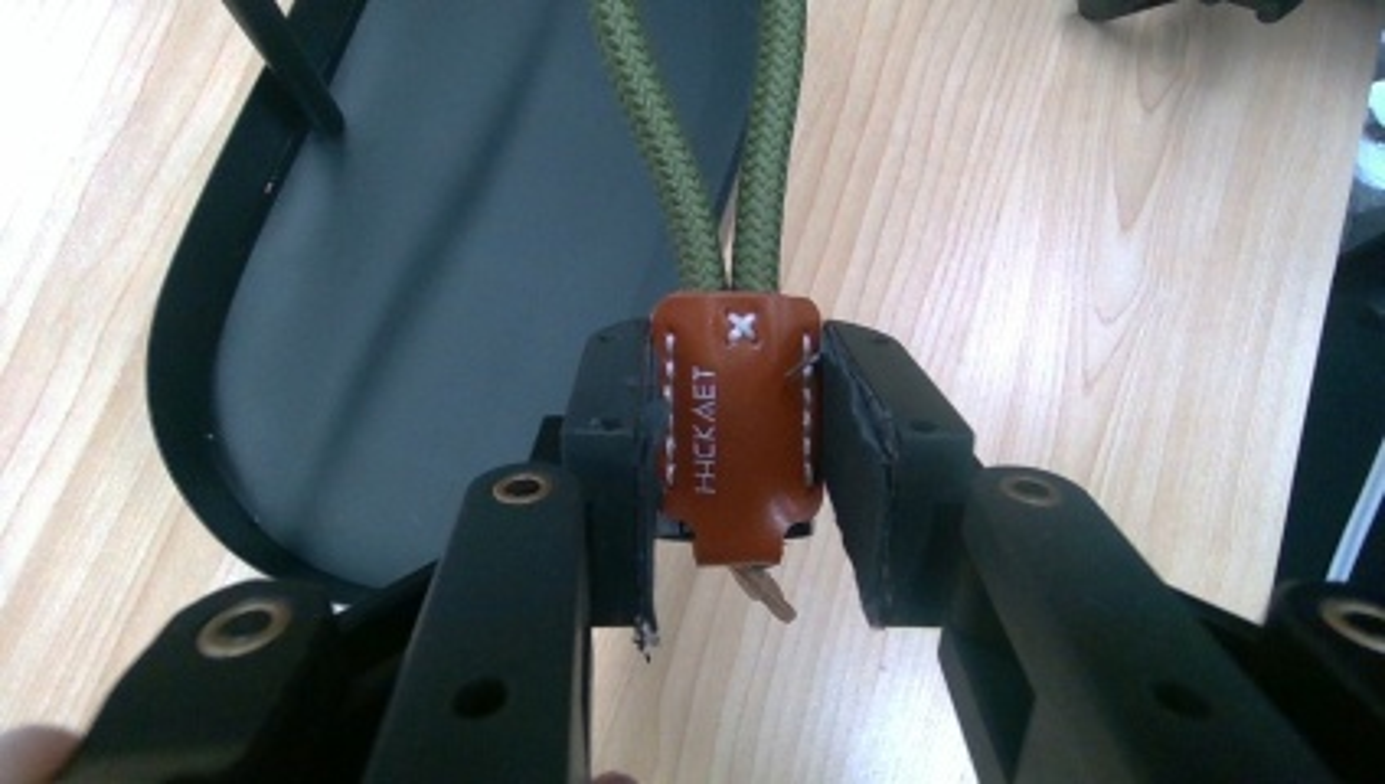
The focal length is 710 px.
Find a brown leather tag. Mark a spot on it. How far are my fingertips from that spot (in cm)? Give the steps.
Where the fingertips would meet: pixel (724, 361), depth ≈ 10.8 cm
Brown leather tag: pixel (736, 338), depth ≈ 10.3 cm
Forward = object depth - fingertip depth = 10.3 - 10.8 = -0.5 cm
Right of the fingertips ≈ 0.2 cm
Down from the fingertips ≈ -0.3 cm
Straight-line distance = √(forward² + right² + down²) = √((-0.5)² + 0.2² + (-0.3)²) = 0.6 cm
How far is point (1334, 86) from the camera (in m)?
0.322
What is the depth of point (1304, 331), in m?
0.305
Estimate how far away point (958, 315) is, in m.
0.282
